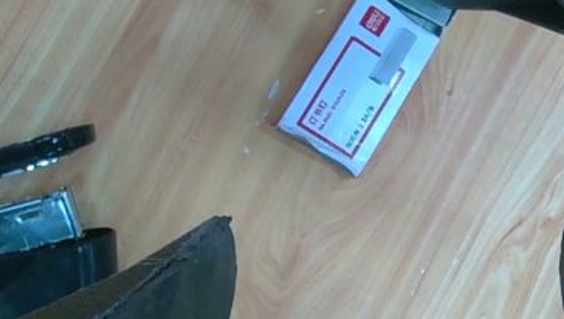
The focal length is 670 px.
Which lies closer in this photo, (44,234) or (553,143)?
(44,234)

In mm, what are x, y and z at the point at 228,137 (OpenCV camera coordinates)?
(-20, -9, 276)

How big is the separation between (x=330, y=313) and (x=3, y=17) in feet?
0.555

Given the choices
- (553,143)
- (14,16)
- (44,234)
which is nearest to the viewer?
(44,234)

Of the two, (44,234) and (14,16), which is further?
(14,16)

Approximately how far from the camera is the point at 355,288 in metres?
0.283

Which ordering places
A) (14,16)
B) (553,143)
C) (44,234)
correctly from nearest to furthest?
1. (44,234)
2. (14,16)
3. (553,143)

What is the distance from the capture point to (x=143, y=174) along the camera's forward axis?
27.3cm

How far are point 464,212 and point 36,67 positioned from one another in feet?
0.593

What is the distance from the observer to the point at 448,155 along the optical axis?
0.287 m

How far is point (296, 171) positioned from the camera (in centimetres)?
28.0

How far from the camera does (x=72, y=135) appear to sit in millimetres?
248

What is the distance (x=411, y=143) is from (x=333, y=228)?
49 millimetres

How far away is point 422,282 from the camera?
11.29 inches

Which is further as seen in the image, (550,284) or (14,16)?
(550,284)

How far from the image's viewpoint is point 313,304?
0.281 m

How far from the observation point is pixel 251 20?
277 mm

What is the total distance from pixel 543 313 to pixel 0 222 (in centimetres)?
22.4

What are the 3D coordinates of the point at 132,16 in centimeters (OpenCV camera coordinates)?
(-5.6, -5.5, 27.1)

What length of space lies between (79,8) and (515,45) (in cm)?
18.1

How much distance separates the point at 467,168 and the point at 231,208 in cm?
10.3

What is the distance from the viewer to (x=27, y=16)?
0.877ft

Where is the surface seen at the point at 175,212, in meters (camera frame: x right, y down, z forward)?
(-0.040, 0.021, 0.274)
